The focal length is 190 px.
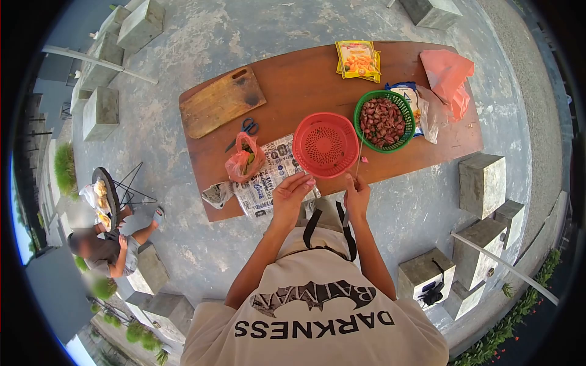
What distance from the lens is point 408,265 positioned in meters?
1.522

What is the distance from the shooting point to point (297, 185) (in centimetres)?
45.5

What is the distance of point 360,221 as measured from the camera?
44.7 cm

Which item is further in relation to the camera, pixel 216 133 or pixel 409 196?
pixel 409 196

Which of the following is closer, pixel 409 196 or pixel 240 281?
pixel 240 281

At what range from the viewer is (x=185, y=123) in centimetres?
67.7

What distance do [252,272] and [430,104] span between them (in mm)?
869

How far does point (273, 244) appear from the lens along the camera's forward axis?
42.8 cm

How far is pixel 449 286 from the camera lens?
4.112ft

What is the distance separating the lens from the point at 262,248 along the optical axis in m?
0.421

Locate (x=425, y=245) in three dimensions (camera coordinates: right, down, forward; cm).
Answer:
(133.8, 68.3, 156.0)

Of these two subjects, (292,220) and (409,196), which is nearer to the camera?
(292,220)

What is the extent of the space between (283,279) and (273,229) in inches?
4.82

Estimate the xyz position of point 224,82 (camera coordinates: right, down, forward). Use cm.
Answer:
(-30.3, -39.6, 64.3)

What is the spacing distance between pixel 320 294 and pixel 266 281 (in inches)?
4.33

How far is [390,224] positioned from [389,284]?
130.4 centimetres

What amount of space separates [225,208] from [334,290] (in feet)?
1.947

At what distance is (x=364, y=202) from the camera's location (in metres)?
0.464

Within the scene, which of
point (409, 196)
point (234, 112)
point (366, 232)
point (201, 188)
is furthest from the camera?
point (409, 196)

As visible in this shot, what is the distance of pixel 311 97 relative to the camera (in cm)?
68.1

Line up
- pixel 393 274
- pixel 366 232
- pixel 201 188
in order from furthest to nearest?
pixel 393 274
pixel 201 188
pixel 366 232

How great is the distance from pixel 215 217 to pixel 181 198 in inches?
42.88

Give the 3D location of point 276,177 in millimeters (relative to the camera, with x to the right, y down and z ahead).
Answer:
(-82, -11, 683)
